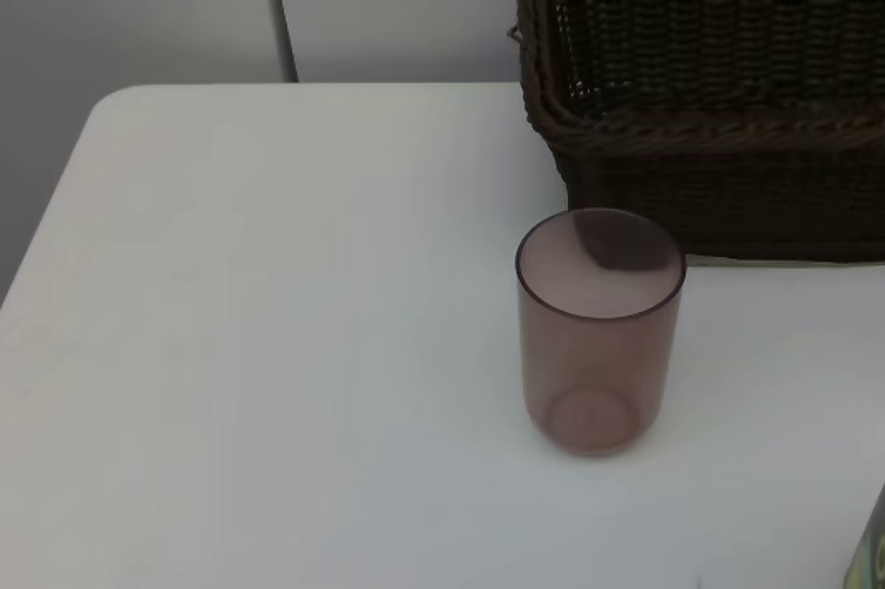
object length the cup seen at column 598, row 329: 11.1 cm
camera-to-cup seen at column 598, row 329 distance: 39.3 cm
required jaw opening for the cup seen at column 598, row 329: 6.3 cm
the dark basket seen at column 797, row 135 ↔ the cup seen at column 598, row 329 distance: 14.7 cm
